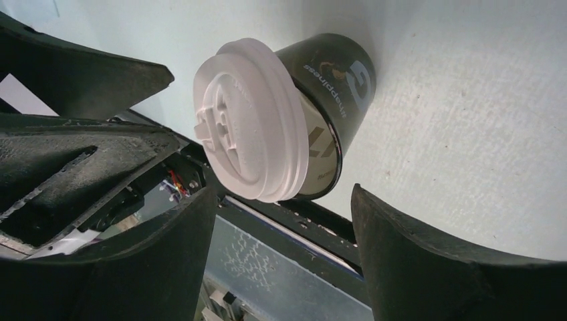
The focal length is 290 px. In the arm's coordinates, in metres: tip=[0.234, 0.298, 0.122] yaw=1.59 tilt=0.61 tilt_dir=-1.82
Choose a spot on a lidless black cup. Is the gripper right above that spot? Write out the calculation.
Lidless black cup: at (327, 63)
Where the gripper would land: (282, 193)
Offset right in the image ≈ -0.007 m (as if seen from straight overhead; perspective puts the point's pixel right of the landing spot)
Offset up in the image ≈ 0.048 m
Image right, in the arm's axes = (cos(yaw), sin(yaw)) = (cos(1.59), sin(1.59)) = (-0.019, 1.000)
Image up, in the arm's axes = (-sin(yaw), cos(yaw)) = (-1.000, -0.019)
Move = offset right × image right + offset up × image up = -0.007 × (-0.019, 1.000) + 0.048 × (-1.000, -0.019) = (-0.048, -0.008) m
Goal = tip + move = (0.234, 0.298) + (-0.048, -0.008) = (0.186, 0.290) m
Length of the move = √((-0.048)² + (-0.008)²) = 0.049 m
Lined up (within 0.02 m)? 0.049 ≥ 0.02, so no
